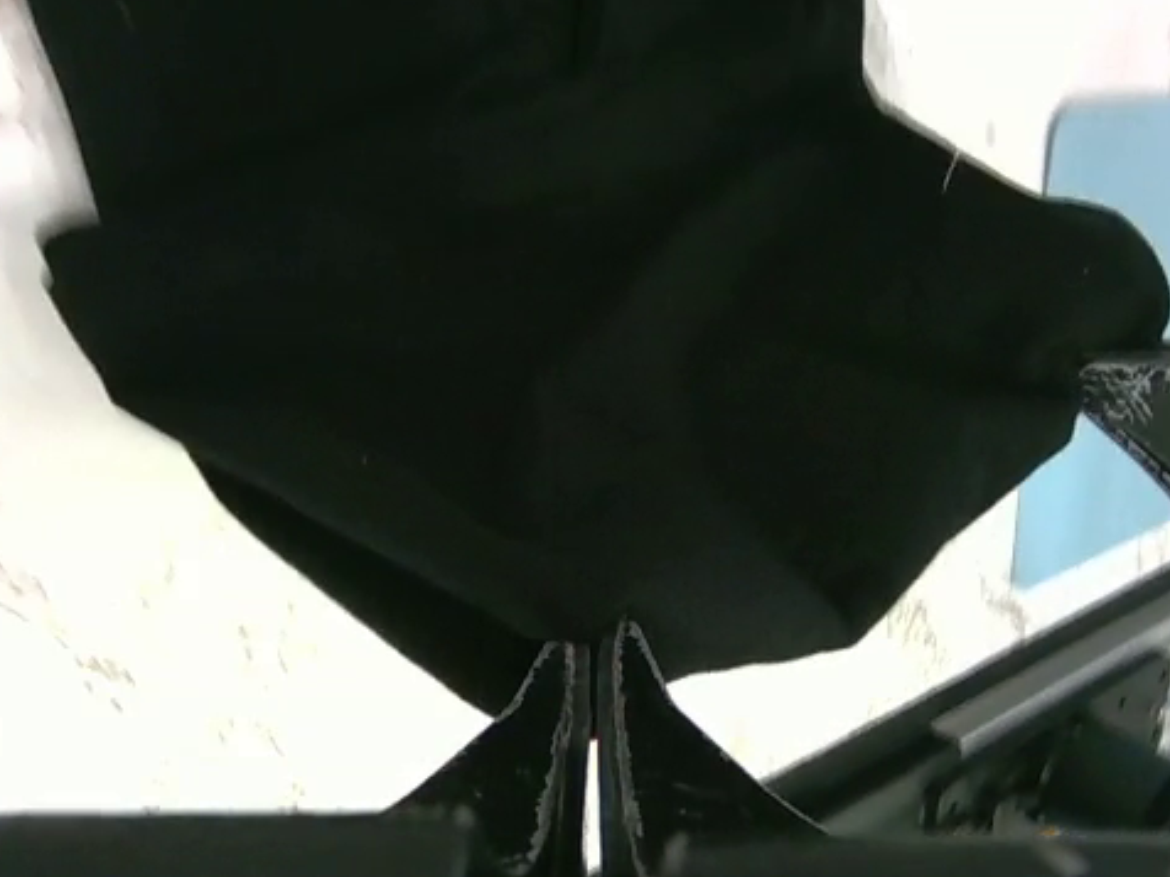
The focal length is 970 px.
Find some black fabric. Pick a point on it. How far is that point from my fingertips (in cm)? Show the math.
Where the fingertips would meet: pixel (595, 646), depth ≈ 14.9 cm
Black fabric: pixel (524, 264), depth ≈ 26.6 cm
Forward = object depth - fingertip depth = 26.6 - 14.9 = 11.7 cm
Right of the fingertips ≈ -2.1 cm
Down from the fingertips ≈ -9.1 cm
Distance = √(forward² + right² + down²) = √(11.7² + (-2.1)² + (-9.1)²) = 15.0 cm
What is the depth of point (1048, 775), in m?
0.502
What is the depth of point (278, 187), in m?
0.232
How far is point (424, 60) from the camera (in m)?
0.241
